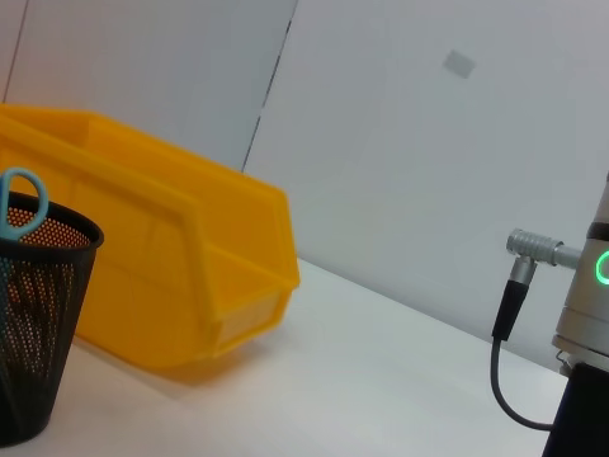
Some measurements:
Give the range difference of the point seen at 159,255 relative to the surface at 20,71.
-75 mm
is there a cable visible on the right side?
Yes, a dark cable hangs from a metal connector on the right.
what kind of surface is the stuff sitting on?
It's sitting on a plain white surface.
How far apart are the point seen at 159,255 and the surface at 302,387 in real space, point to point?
157 mm
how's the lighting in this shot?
Bright and fairly even
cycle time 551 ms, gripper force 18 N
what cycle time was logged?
551 ms
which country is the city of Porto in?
Porto is in Portugal.
